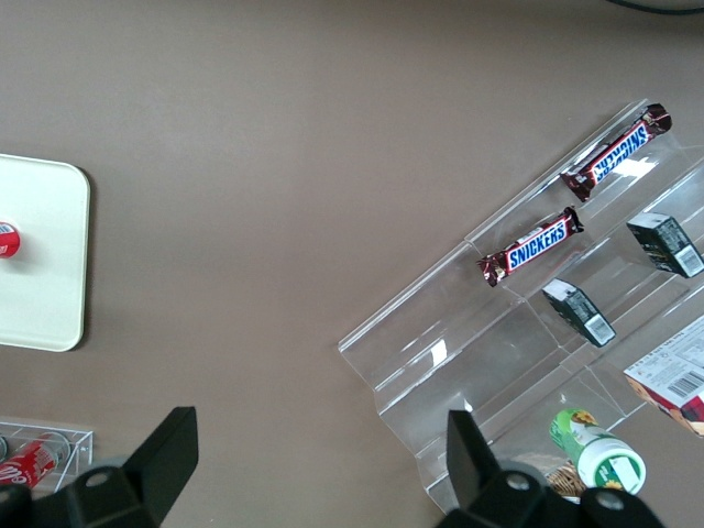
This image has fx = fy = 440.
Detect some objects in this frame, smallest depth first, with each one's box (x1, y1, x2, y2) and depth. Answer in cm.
- small black box: [542, 279, 616, 348]; 46.5 cm
- chocolate candy bar: [477, 207, 583, 287]; 53.0 cm
- clear plastic bin: [339, 100, 704, 512]; 60.1 cm

